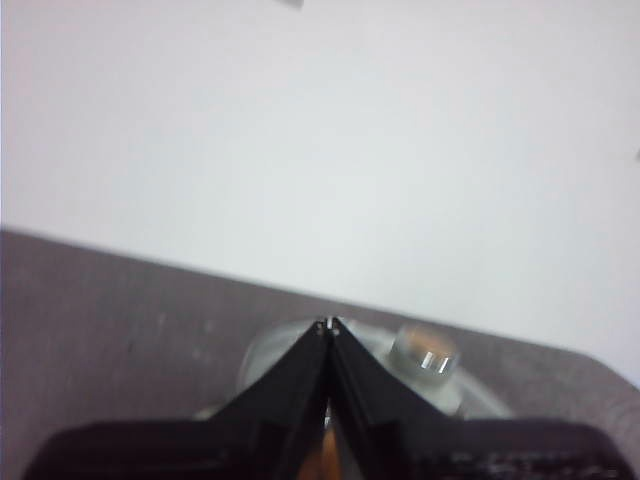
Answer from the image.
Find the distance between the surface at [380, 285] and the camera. 90.4 cm or so.
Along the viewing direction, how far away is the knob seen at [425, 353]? That's 29.4 cm.
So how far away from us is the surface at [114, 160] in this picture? Somewhere near 71.6 cm.
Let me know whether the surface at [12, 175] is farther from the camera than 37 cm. yes
